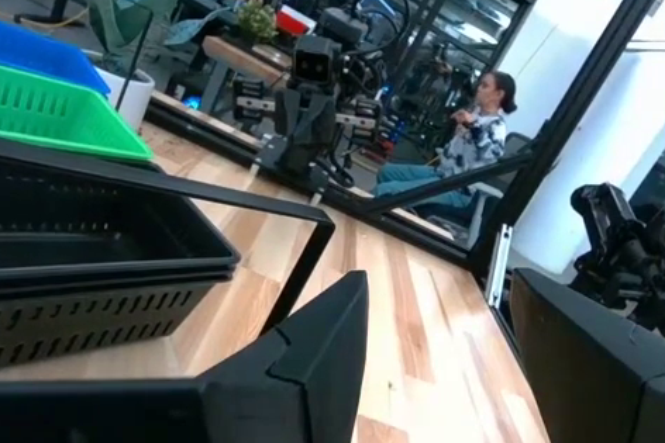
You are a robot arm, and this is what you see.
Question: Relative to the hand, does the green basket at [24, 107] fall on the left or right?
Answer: left

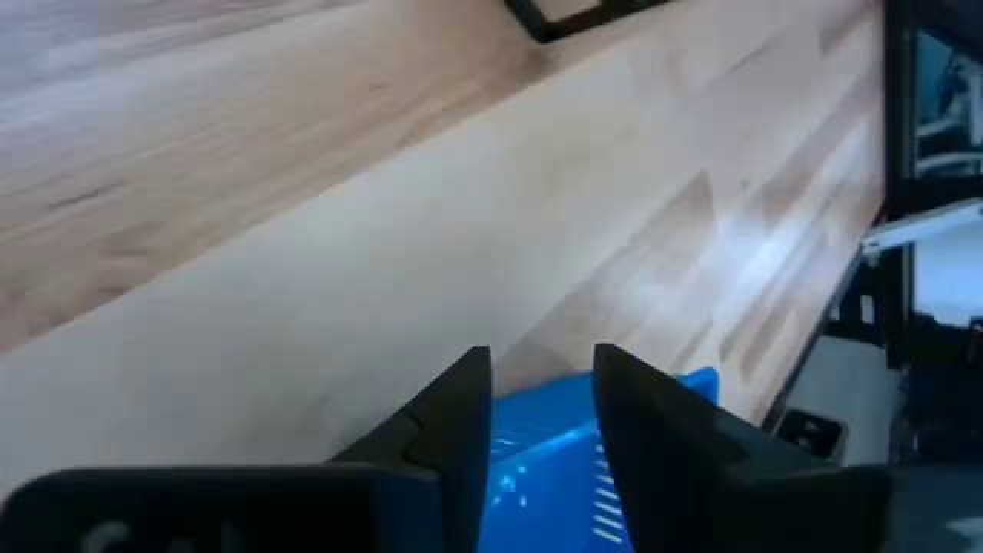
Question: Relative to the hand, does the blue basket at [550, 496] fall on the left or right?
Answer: right

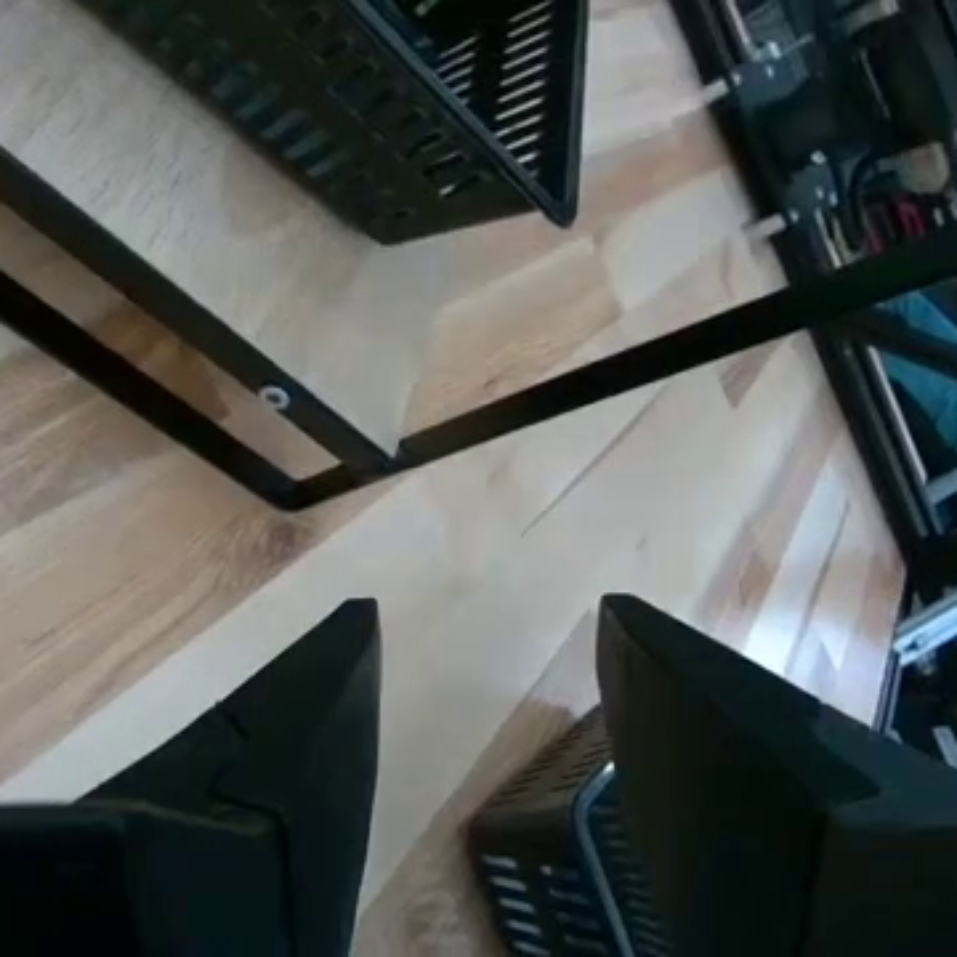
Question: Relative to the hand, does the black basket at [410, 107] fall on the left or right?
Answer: left

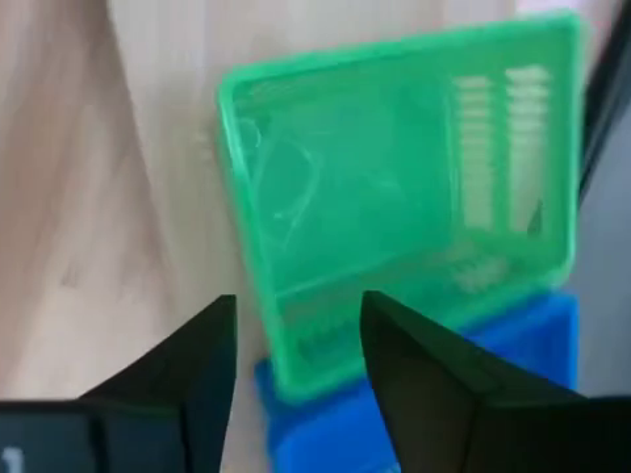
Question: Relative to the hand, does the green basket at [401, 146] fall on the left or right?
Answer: right

